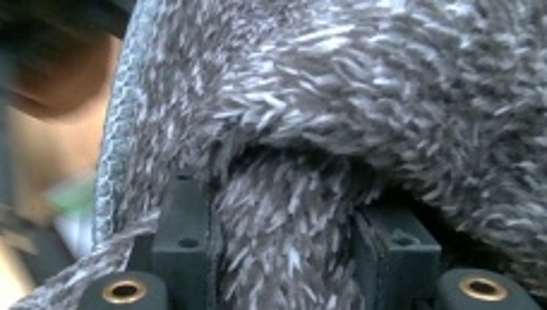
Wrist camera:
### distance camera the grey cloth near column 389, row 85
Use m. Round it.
approximately 0.08 m

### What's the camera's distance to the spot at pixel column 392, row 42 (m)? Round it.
approximately 0.08 m

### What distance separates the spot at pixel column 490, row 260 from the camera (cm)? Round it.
approximately 9 cm

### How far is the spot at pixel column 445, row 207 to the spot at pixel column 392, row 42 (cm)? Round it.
approximately 3 cm

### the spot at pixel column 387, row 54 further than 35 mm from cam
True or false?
true

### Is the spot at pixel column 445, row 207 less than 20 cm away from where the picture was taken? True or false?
true

